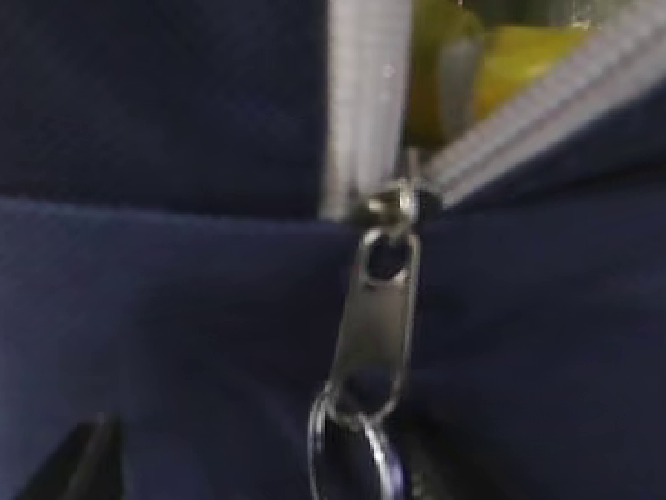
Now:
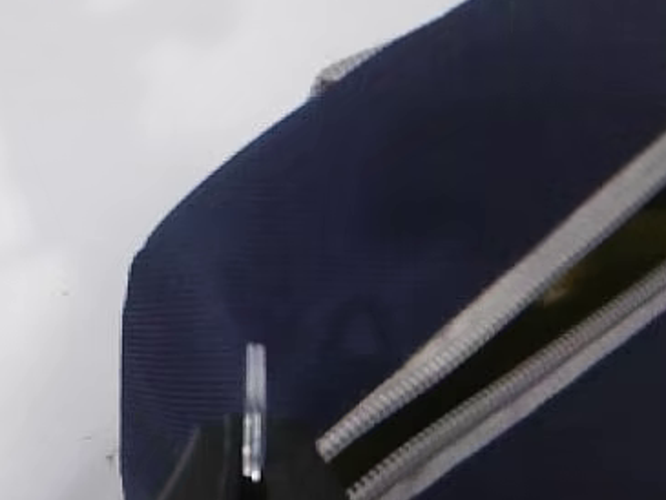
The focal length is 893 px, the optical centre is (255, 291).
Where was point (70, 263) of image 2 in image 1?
out of view
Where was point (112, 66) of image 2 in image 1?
out of view
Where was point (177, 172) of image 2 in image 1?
out of view
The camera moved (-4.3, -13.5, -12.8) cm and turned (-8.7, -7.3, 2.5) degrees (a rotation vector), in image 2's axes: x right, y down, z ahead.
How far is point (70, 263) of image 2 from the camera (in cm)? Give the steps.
In image 1: out of view, so can't triangulate
Estimated depth ≈ 46.7 cm
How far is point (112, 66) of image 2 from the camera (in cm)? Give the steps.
In image 1: out of view, so can't triangulate
Estimated depth ≈ 55.6 cm
